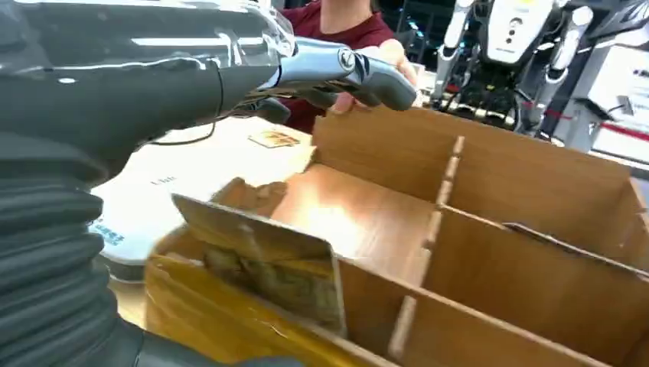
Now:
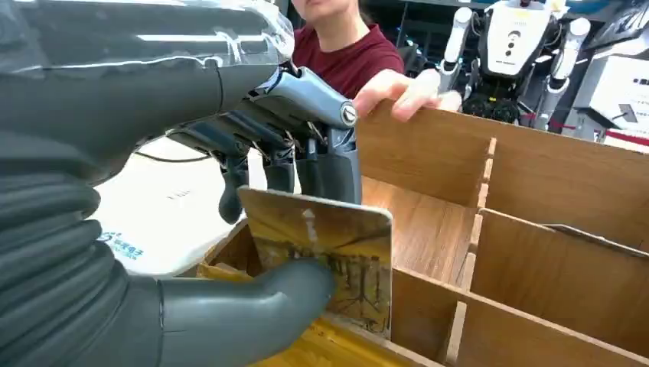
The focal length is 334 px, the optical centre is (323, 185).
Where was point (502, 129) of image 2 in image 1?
[471, 129]
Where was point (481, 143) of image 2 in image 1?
[448, 141]
